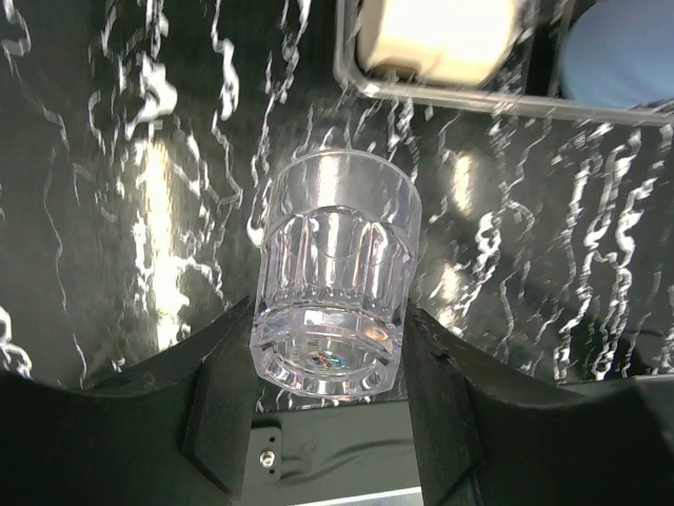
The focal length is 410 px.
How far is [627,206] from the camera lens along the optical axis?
0.43m

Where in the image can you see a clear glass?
(335,254)

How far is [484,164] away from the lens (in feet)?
1.25

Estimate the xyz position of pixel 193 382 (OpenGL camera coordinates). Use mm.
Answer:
(-27, -23, -76)

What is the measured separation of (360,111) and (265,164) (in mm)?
91

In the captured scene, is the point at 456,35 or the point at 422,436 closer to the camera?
the point at 422,436

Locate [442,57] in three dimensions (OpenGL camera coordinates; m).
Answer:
(0.066, 0.127, -0.260)

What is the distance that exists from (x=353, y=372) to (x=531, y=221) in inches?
13.65

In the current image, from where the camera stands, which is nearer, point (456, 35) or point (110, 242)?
point (456, 35)

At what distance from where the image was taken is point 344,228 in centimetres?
13.4

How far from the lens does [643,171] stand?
42.4cm

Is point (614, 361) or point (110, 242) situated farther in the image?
point (614, 361)

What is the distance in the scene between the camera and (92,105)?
29.9 cm

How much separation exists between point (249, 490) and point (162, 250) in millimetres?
270

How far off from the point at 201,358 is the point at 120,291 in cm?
29.7

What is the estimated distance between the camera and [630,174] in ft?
1.38

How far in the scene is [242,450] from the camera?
11.7 cm

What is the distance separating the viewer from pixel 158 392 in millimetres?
64
